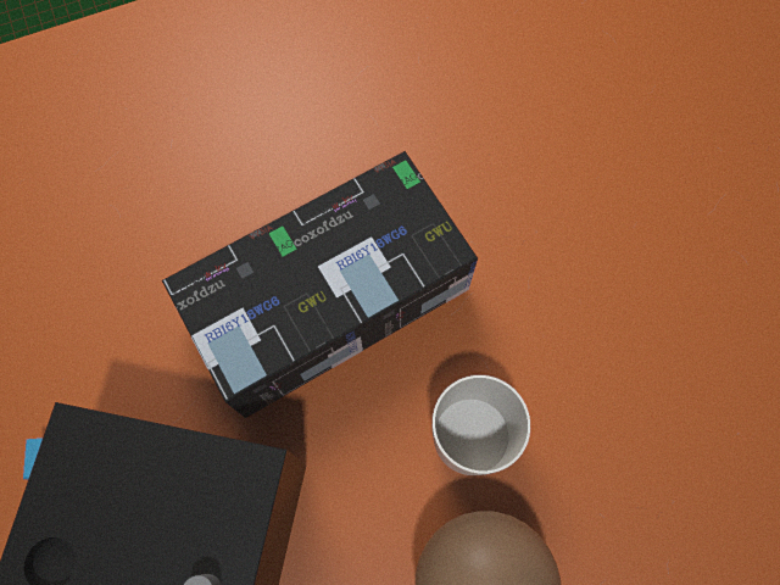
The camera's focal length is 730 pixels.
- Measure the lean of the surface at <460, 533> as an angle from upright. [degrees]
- about 35 deg
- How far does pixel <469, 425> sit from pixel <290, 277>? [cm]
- about 12.3 cm
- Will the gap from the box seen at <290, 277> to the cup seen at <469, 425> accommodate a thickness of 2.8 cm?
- yes
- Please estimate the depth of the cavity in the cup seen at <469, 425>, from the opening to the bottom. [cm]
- about 4.4 cm
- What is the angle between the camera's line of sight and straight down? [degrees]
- about 19 deg
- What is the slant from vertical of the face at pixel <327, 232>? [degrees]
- about 90 deg
